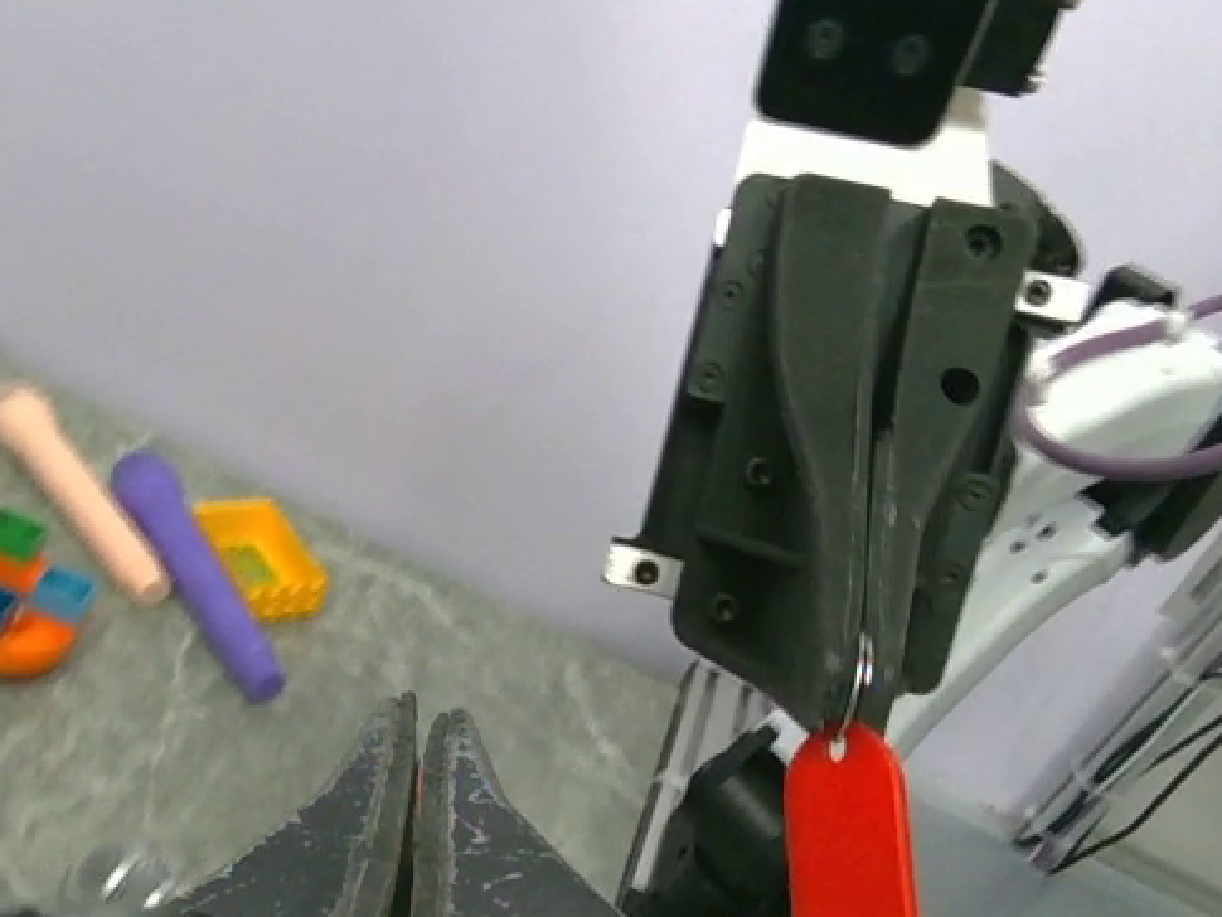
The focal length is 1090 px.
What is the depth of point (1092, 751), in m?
0.803
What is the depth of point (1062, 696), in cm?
82.0
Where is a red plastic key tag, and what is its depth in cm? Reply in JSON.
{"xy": [845, 792], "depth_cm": 16.3}
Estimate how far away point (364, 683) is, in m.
0.749
